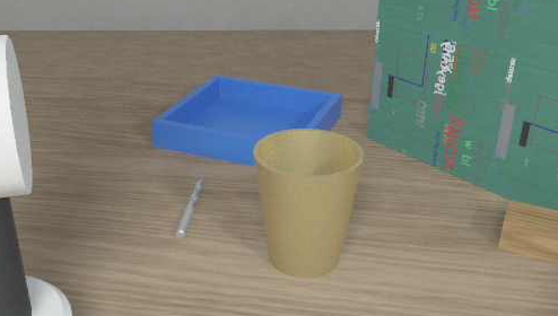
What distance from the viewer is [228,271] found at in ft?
1.404

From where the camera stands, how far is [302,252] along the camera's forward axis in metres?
0.411

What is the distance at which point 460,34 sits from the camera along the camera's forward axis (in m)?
0.505

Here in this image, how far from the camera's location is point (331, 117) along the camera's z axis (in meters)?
0.620

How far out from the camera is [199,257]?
44.1 centimetres

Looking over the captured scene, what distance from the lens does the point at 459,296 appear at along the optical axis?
41.0cm

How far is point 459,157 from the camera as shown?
0.539 m

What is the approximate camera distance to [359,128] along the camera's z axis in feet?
2.070

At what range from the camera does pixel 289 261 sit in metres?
0.418
